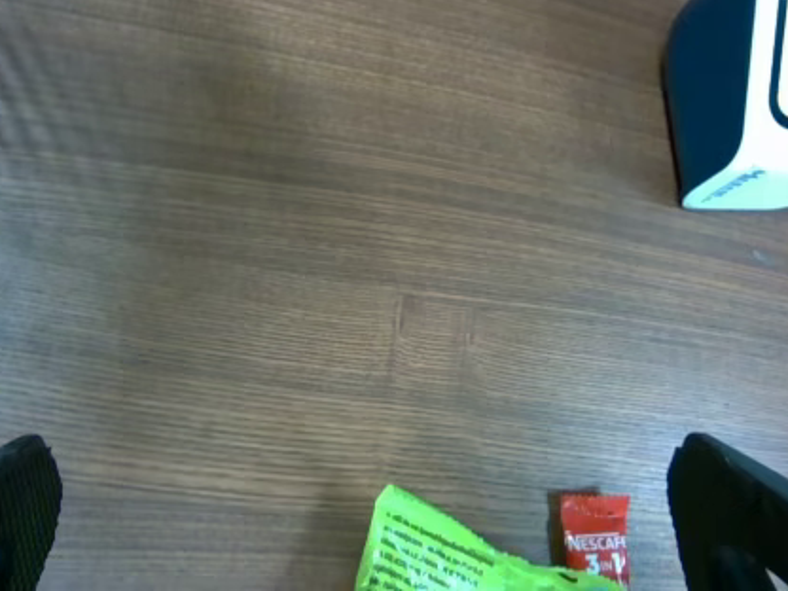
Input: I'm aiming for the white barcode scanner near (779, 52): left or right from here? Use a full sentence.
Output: In the photo, the white barcode scanner near (779, 52) is found to the right of the gripper.
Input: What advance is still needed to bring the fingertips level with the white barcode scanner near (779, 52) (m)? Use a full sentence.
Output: Along the tool axis, the white barcode scanner near (779, 52) sits beyond the tool tip by 0.232 metres.
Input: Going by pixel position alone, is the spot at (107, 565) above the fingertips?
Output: No.
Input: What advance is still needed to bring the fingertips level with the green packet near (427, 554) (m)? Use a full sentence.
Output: Moving straight along its axis, the tool tip reaches the level of the green packet near (427, 554) after 0.097 metres.
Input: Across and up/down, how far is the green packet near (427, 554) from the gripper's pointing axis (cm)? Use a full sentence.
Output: The sideways and vertical offset from the gripper's axis to the green packet near (427, 554) is 2.4 centimetres to the right and 14.5 centimetres down.
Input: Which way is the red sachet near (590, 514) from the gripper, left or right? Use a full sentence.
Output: The side of the gripper that the red sachet near (590, 514) is on is the right.
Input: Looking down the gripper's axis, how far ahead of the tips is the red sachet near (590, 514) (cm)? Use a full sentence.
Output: In the pointing direction, the distance still to close between the jaws and the red sachet near (590, 514) is 13.4 centimetres.
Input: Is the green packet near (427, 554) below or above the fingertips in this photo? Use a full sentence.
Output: In the photo, the green packet near (427, 554) is below the fingertips.
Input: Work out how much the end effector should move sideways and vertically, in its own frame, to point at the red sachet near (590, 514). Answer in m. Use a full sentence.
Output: To line the gripper up with the red sachet near (590, 514) in its own frame, it should move 0.105 metres to the right and 0.166 metres down.
